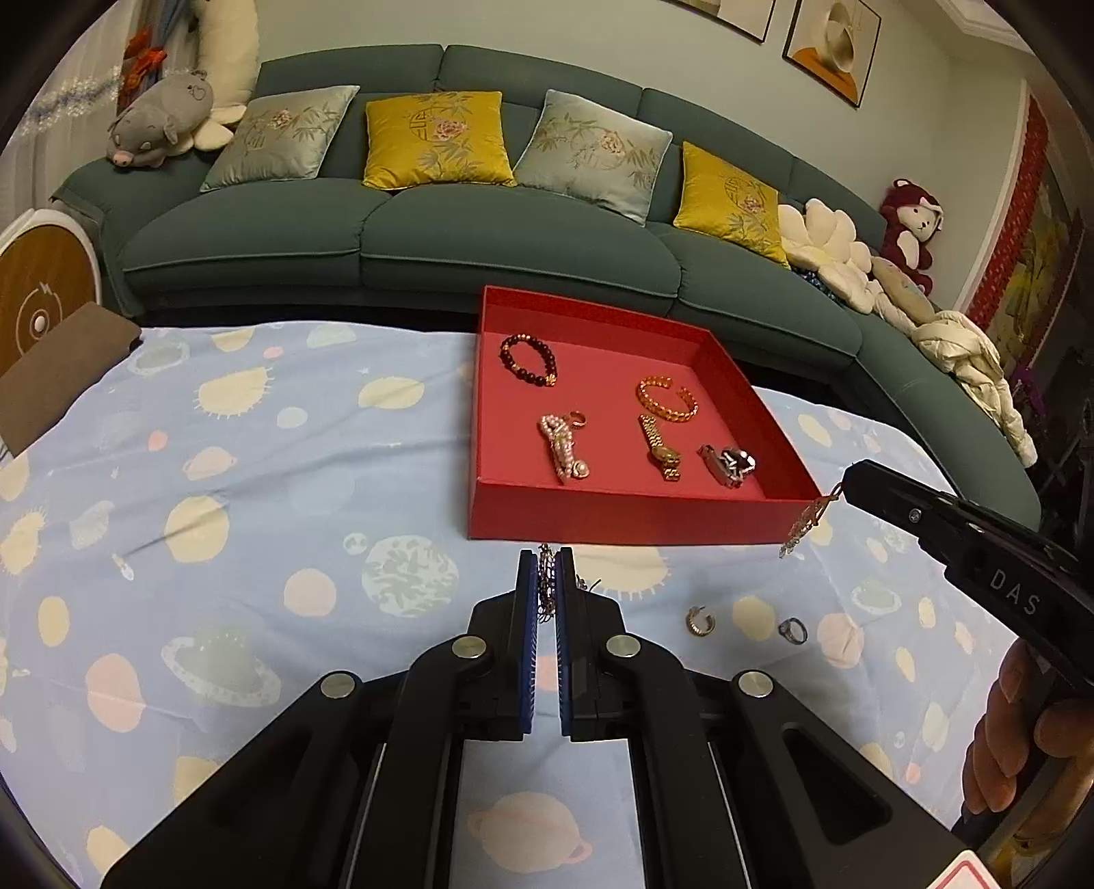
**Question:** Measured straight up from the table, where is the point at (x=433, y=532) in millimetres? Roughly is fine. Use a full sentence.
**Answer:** The point at (x=433, y=532) is 0 millimetres above the table.

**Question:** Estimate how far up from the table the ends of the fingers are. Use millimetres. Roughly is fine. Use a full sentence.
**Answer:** The fingertips are 85 millimetres off the table.

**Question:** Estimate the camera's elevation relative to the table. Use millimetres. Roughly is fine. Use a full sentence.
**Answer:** The lens's height over the table is 199 millimetres.

